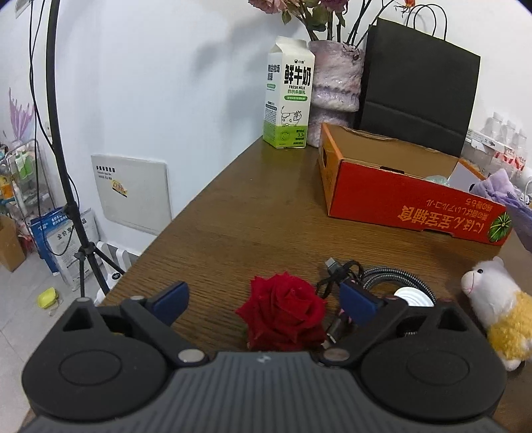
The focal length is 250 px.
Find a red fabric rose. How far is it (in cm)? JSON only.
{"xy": [283, 313], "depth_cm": 13.5}
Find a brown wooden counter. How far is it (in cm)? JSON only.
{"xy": [253, 213], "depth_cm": 28.1}
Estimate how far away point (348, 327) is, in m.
0.155
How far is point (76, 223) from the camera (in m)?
0.496
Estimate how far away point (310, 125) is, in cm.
50.7
